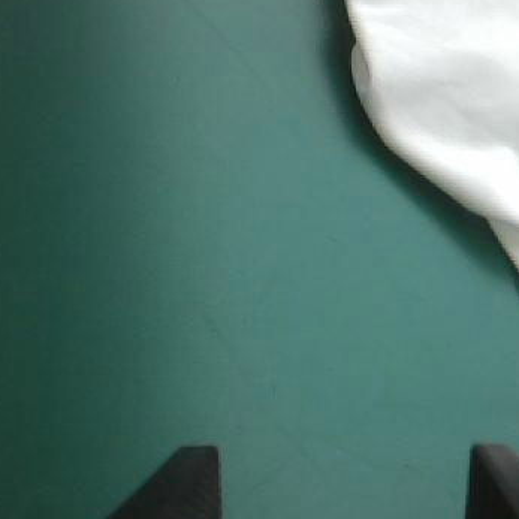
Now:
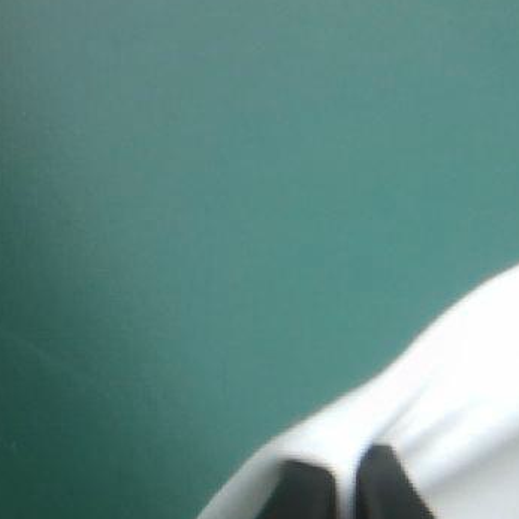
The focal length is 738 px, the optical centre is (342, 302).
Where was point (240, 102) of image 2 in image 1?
out of view
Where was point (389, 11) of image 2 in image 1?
out of view
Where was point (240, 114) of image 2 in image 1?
out of view
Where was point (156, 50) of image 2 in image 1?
out of view
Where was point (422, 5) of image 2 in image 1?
out of view
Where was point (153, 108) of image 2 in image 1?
out of view
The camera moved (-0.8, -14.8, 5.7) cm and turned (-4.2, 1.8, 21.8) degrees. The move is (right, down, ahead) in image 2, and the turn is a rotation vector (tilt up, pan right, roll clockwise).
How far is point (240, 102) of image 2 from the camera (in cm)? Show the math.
Match in image 1: out of view, so can't triangulate
Depth by eye ≈ 36.5 cm
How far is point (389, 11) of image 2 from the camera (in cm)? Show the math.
Match in image 1: out of view, so can't triangulate
Depth by eye ≈ 39.6 cm
